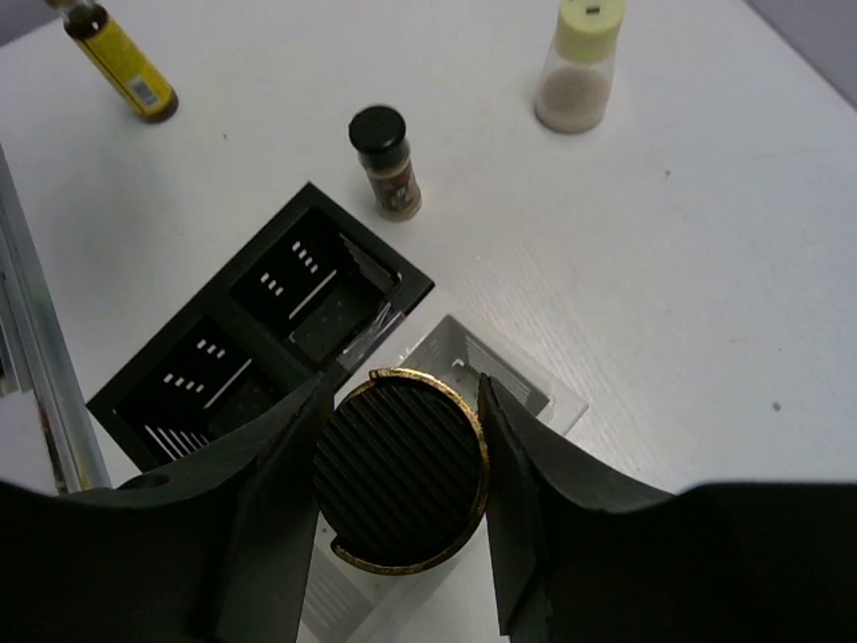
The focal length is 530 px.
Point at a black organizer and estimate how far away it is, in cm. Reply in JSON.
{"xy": [311, 281], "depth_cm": 38.5}
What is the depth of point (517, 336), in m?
0.421
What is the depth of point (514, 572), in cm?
9.2
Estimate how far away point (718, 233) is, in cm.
42.7
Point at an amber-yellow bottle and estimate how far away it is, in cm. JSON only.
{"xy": [90, 26], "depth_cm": 41.9}
